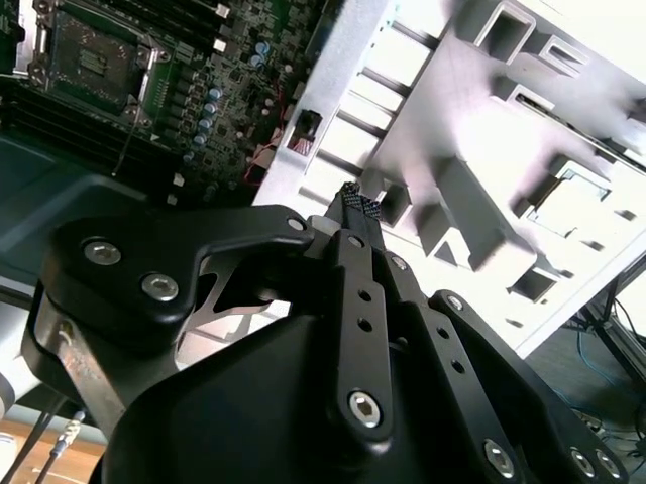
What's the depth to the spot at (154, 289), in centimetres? Approximately 7.2 centimetres
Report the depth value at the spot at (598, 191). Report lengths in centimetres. Approximately 34.6 centimetres
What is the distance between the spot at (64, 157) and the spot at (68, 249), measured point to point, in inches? Approximately 13.0 inches
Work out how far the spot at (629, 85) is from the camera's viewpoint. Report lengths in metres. Approximately 0.311 metres
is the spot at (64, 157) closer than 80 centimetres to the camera Yes
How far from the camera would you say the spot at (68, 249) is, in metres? Approximately 0.071 metres
